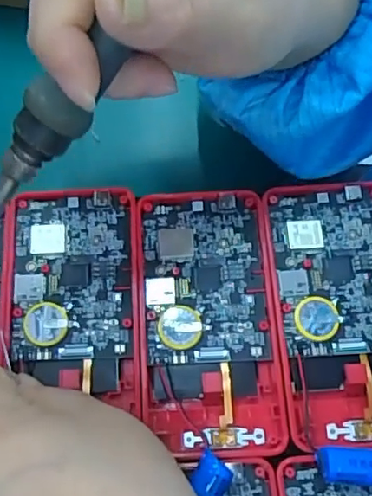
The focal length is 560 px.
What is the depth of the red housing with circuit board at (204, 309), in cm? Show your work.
Endpoints: (210, 191), (223, 458)
Real size: about 12.6 cm
Size in pixels = sqrt((223 - 210)^2 + (458 - 191)^2) = 267 px
Distance from the camera = focal length * real size / size in pixels = 560 * 12.6 / 267 = 26.4 cm
